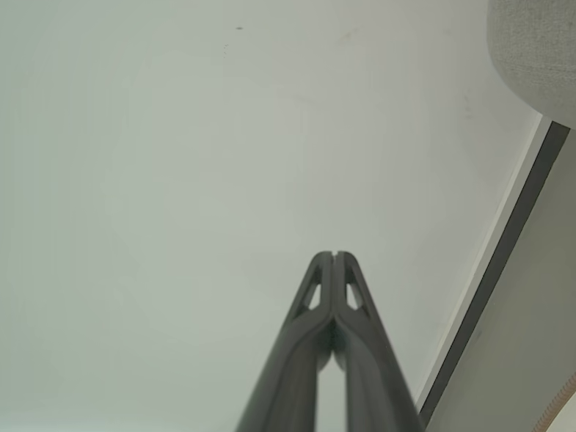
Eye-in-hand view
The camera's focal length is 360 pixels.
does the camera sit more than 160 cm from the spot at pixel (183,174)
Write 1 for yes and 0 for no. 0
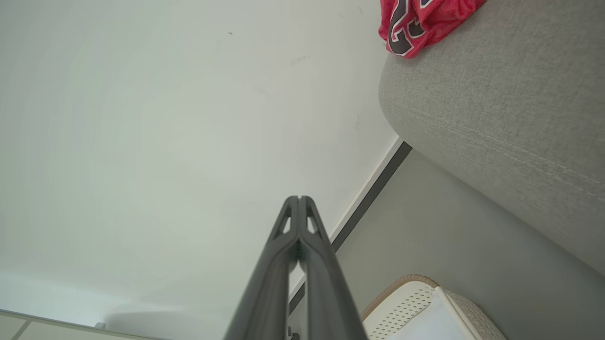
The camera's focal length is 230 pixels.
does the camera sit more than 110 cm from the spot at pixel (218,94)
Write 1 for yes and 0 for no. 0
